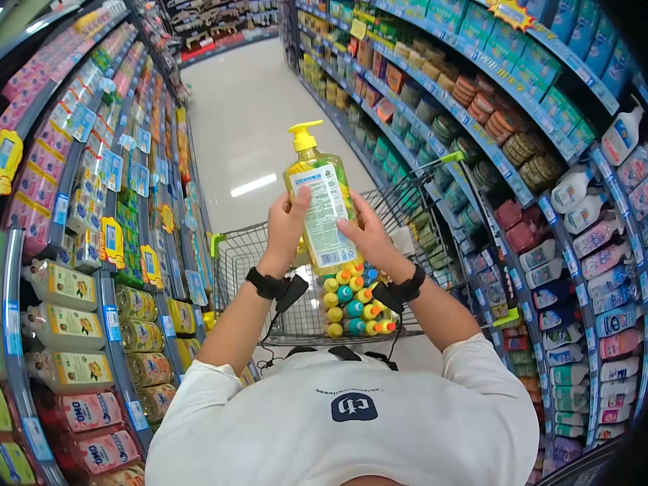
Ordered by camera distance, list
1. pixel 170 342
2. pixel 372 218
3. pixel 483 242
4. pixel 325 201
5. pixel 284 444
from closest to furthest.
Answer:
pixel 284 444
pixel 325 201
pixel 372 218
pixel 170 342
pixel 483 242

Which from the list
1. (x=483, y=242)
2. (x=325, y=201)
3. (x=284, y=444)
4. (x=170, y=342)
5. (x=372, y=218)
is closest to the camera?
(x=284, y=444)

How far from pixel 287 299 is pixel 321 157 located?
0.24 m

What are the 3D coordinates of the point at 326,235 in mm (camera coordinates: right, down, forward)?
(3, -11, 380)

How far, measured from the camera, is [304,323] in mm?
1766

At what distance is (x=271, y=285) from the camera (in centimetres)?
38.6

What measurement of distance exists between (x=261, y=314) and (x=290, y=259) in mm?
104

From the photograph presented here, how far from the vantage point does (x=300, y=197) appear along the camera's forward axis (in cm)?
35.8

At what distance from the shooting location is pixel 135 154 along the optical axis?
0.89 meters

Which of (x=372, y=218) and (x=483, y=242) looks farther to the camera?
(x=483, y=242)

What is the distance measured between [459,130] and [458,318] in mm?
959

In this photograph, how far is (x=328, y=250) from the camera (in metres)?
0.39

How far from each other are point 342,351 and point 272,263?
305 millimetres

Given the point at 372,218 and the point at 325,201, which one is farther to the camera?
the point at 372,218

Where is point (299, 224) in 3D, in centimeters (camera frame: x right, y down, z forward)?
(-3.6, -2.7, 36.8)

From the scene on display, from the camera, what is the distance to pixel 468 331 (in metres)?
0.38

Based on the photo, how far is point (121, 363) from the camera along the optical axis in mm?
413

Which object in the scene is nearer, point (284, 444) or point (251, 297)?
point (284, 444)

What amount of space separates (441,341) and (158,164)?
1.52 m

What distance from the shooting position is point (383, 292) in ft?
1.45

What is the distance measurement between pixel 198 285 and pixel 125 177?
0.66 meters

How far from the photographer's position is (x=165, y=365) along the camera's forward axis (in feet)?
2.02

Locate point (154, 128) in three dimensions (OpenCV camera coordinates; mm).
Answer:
(-1076, -751, 1206)
